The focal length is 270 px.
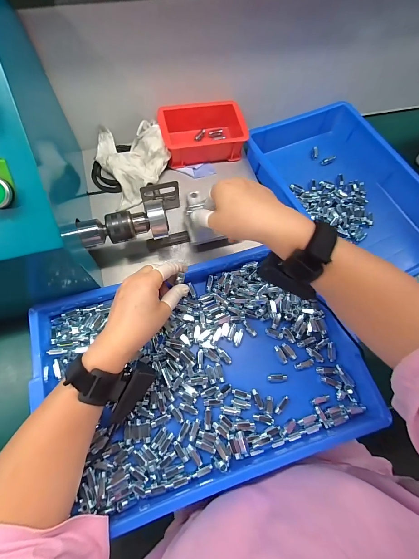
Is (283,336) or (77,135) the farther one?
(77,135)

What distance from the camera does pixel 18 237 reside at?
0.271m

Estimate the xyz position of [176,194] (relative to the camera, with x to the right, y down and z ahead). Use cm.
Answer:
(-5.4, -13.8, 44.0)

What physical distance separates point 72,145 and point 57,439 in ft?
1.546

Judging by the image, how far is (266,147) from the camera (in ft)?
1.793

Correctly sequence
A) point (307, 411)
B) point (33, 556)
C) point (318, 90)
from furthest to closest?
1. point (318, 90)
2. point (307, 411)
3. point (33, 556)

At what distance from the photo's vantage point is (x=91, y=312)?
1.318 feet

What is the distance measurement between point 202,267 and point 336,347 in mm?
239

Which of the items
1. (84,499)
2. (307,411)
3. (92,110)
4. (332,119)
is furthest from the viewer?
(332,119)

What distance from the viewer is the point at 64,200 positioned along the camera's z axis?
463 mm

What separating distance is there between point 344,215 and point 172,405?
43.5cm

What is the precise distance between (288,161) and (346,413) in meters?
0.476

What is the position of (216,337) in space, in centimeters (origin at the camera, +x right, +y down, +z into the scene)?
(1.1, 8.5, 39.6)

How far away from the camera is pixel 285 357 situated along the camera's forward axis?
403mm

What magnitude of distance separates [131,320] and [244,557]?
0.256 m

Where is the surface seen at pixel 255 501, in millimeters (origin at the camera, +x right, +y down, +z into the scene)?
(54, 259, 316)

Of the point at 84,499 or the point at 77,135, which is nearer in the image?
the point at 84,499

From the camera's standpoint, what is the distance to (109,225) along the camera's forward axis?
13.92 inches

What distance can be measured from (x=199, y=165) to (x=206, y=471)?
1.595ft

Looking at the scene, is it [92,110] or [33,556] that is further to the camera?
[92,110]

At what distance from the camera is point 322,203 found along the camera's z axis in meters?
0.499

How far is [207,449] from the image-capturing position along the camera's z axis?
0.352m

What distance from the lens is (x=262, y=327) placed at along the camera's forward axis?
0.422 metres
